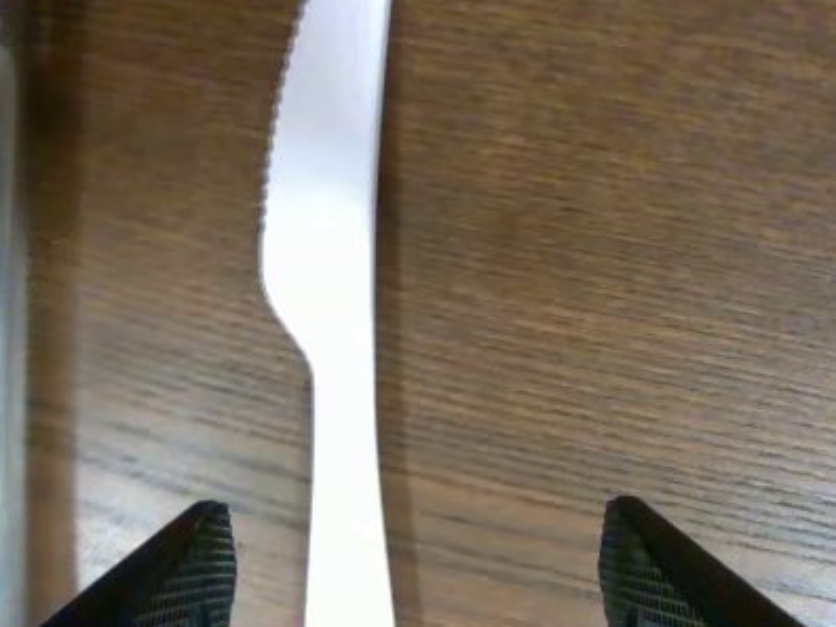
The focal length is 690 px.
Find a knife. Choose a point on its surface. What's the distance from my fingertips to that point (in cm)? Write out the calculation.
Where the fingertips would meet: at (415, 535), depth: about 9.5 cm
Knife: at (324, 140), depth: about 13.2 cm
Ahead = object depth - fingertip depth = 13.2 - 9.5 = 3.7 cm
Right of the fingertips: about -1.8 cm
Down from the fingertips: about -6.3 cm
Straight-line distance = sqrt(ahead^2 + right^2 + down^2) = sqrt(3.7^2 + (-1.8)^2 + (-6.3)^2) = 7.5 cm
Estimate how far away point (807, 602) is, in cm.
13.4
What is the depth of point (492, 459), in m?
0.140
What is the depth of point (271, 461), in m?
0.149
